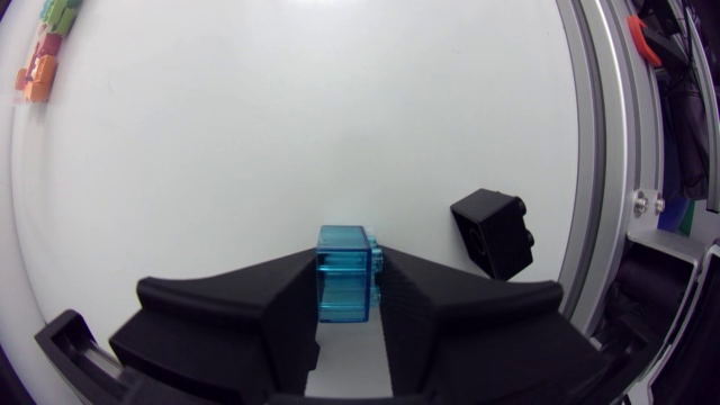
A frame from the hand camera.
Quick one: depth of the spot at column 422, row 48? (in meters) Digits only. 0.11
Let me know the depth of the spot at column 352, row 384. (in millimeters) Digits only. 126
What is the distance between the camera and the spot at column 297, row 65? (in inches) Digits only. 4
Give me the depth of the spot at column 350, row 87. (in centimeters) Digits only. 11
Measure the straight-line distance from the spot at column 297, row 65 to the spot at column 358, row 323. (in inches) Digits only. 5
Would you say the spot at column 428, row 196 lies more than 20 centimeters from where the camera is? no
